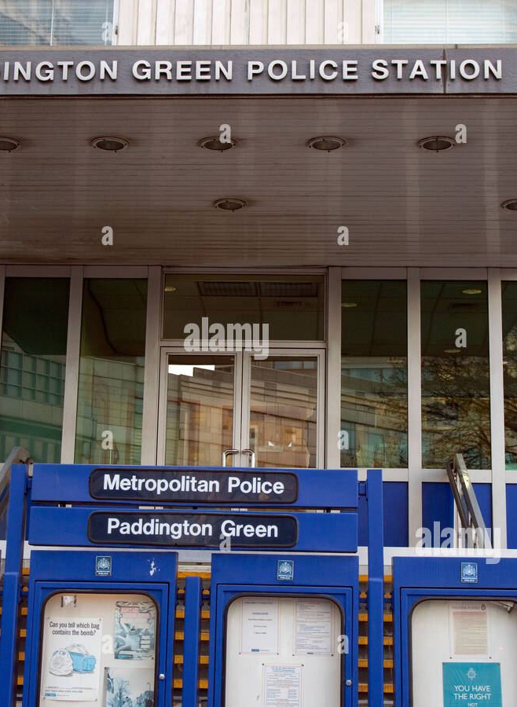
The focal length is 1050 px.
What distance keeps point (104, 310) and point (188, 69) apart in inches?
182

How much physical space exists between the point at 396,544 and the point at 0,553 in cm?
586

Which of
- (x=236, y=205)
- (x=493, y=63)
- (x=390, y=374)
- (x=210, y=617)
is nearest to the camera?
(x=210, y=617)

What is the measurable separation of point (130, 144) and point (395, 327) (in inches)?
167

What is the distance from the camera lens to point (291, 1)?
11119 millimetres

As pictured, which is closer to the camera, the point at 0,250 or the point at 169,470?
the point at 169,470

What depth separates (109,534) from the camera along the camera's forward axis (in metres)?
5.24

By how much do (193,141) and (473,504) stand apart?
4152 mm

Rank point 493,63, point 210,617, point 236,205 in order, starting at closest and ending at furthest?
1. point 210,617
2. point 493,63
3. point 236,205

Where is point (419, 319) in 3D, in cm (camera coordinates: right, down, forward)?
(168, -35, 1098)

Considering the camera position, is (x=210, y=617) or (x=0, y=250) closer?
(x=210, y=617)

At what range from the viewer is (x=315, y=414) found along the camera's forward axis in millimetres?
10942

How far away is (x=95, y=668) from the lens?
528 centimetres

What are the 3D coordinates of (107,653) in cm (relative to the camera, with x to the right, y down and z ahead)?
(-77, 153, 528)

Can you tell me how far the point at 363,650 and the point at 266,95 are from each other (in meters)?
3.61

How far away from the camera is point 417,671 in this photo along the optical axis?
17.3ft

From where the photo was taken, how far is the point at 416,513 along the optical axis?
34.7ft

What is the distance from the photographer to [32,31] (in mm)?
11405

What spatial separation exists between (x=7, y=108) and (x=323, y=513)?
369 cm

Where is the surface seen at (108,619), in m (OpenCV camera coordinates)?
(-0.76, 1.36, 5.30)

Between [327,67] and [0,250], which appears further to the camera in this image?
[0,250]

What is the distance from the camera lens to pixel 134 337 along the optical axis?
11081mm

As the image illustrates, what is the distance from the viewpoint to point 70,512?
524 cm
